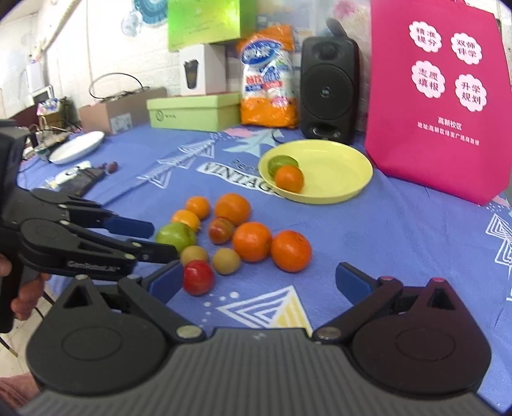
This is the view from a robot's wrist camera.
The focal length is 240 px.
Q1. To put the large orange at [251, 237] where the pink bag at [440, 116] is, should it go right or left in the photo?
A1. right

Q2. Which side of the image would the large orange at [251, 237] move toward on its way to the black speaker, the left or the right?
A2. right

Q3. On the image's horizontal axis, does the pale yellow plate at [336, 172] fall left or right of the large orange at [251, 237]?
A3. right

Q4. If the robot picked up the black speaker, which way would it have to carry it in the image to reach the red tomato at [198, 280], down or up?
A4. down

